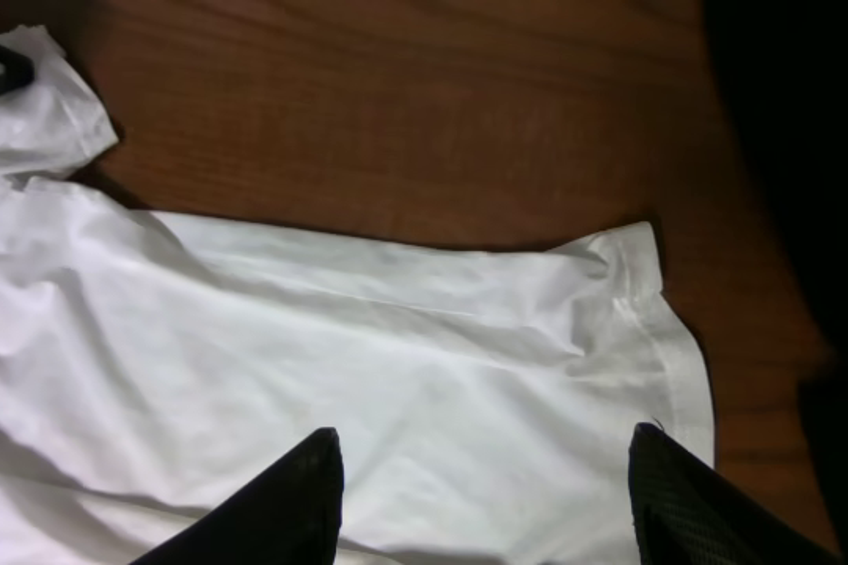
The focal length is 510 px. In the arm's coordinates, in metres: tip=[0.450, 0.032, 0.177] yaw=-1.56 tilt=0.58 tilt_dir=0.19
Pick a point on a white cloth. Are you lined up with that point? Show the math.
White cloth: at (198, 336)
Going straight down, the gripper lands at: (522, 393)
Error right in the picture ~ -0.194 m
Error up in the picture ~ 0.029 m
Picture right, in the arm's axes = (cos(yaw), sin(yaw)) = (cos(-1.56), sin(-1.56)) = (0.011, -1.000)
Picture up, in the arm's axes = (-sin(yaw), cos(yaw)) = (1.000, 0.011)
Move = error right * picture right + error up * picture up = -0.194 * (0.011, -1.000) + 0.029 * (1.000, 0.011) = (0.027, 0.194) m
Goal = tip + move = (0.450, 0.032) + (0.027, 0.194) = (0.477, 0.226) m
Distance to move = sqrt(0.027**2 + 0.194**2) = 0.196 m
Lined up (within 0.02 m)? 0.196 >= 0.02, so no
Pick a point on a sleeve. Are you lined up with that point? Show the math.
Sleeve: at (49, 131)
Going straight down, the gripper lands at: (522, 393)
Error right in the picture ~ -0.294 m
Error up in the picture ~ 0.156 m
Picture right, in the arm's axes = (cos(yaw), sin(yaw)) = (cos(-1.56), sin(-1.56)) = (0.011, -1.000)
Picture up, in the arm's axes = (-sin(yaw), cos(yaw)) = (1.000, 0.011)
Move = error right * picture right + error up * picture up = -0.294 * (0.011, -1.000) + 0.156 * (1.000, 0.011) = (0.153, 0.296) m
Goal = tip + move = (0.450, 0.032) + (0.153, 0.296) = (0.603, 0.328) m
Distance to move = sqrt(0.153**2 + 0.296**2) = 0.333 m
Lined up (within 0.02 m)? 0.333 >= 0.02, so no
